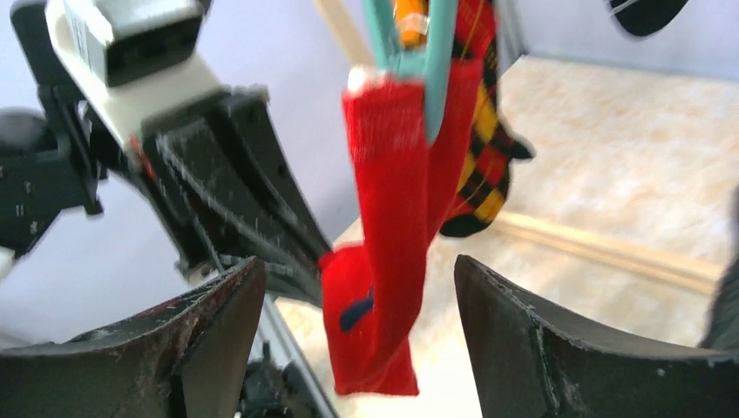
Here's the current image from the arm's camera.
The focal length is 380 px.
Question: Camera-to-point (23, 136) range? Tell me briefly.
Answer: That's 21.4 cm.

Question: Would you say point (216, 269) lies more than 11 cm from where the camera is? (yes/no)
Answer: Yes

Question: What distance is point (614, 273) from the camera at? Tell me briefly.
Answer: It's about 44.3 cm away.

